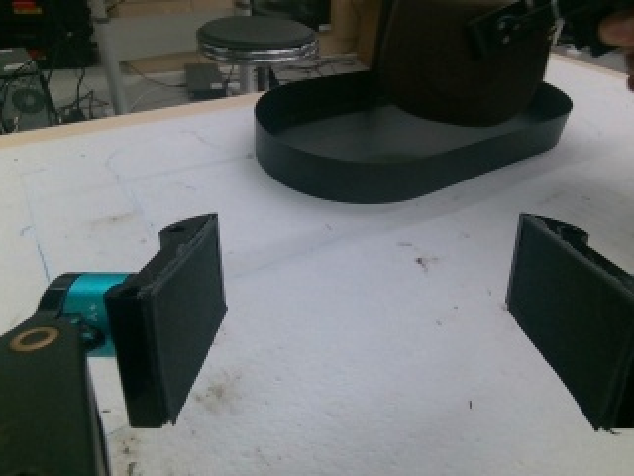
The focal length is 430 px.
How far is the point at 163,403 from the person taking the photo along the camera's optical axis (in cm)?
7.6

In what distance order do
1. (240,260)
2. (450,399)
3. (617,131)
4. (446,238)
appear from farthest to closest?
(617,131), (446,238), (240,260), (450,399)

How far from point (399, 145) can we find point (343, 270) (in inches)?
6.44

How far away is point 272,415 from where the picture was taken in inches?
6.49

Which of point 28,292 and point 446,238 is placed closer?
point 28,292

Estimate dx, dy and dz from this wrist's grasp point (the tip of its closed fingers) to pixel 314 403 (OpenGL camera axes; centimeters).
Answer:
(-1.4, -5.8, -5.6)

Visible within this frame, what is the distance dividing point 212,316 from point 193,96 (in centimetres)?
213.7

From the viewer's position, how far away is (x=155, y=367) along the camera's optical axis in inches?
2.91

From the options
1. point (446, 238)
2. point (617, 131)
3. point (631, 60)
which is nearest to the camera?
point (446, 238)

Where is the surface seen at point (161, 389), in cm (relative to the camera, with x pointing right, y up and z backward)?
(-2.7, -2.6, -7.5)

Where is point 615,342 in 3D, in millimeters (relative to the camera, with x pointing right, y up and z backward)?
(51, -18, -71)

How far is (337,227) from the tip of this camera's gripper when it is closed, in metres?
0.15

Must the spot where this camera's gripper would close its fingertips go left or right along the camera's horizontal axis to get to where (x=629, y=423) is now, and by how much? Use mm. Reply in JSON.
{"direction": "right", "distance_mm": 42}

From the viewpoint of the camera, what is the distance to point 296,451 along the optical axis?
154 mm

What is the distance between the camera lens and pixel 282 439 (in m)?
0.16

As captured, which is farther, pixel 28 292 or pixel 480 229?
pixel 480 229

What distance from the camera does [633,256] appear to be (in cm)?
25.0

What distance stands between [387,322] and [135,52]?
1878 millimetres

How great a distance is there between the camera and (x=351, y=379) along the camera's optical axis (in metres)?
0.18

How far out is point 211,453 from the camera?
153 millimetres

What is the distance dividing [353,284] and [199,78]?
2.19 meters

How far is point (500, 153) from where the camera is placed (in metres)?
0.32

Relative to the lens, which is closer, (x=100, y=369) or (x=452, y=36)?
(x=100, y=369)

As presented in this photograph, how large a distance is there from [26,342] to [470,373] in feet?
0.54

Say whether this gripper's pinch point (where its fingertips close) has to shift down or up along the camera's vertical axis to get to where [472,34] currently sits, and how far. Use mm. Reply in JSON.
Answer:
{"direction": "up", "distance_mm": 140}

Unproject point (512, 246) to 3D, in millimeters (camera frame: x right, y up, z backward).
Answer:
(117, -5, -253)

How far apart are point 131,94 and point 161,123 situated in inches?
76.19
